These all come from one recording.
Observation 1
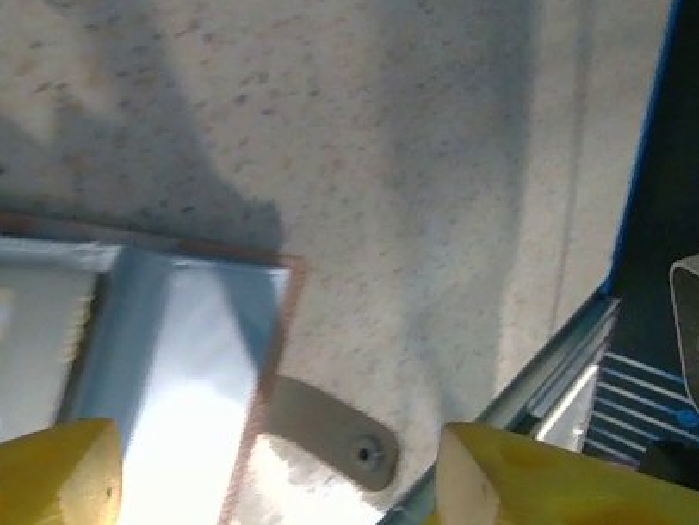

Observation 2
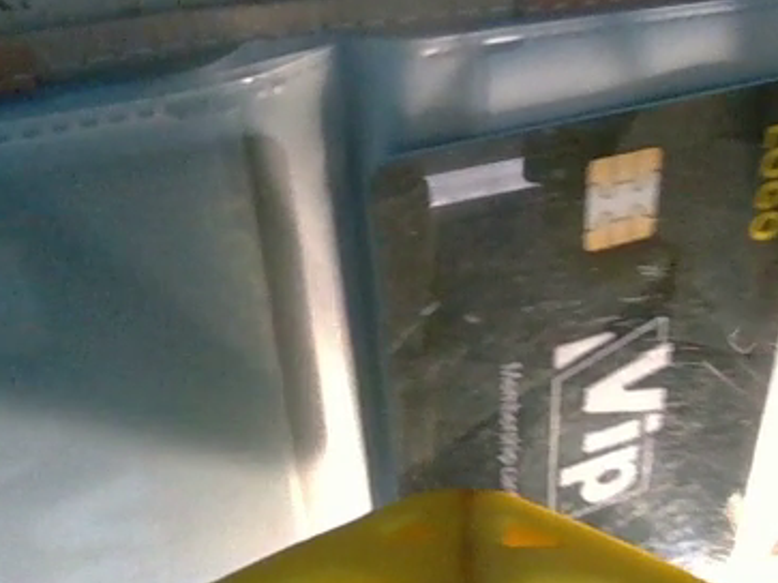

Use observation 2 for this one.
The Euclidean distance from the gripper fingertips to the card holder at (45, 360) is 4.8 centimetres.
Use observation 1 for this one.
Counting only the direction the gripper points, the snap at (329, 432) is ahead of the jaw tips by 9.2 centimetres.
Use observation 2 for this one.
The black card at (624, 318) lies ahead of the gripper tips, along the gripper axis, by 1.5 centimetres.
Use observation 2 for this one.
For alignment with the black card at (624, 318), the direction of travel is right.
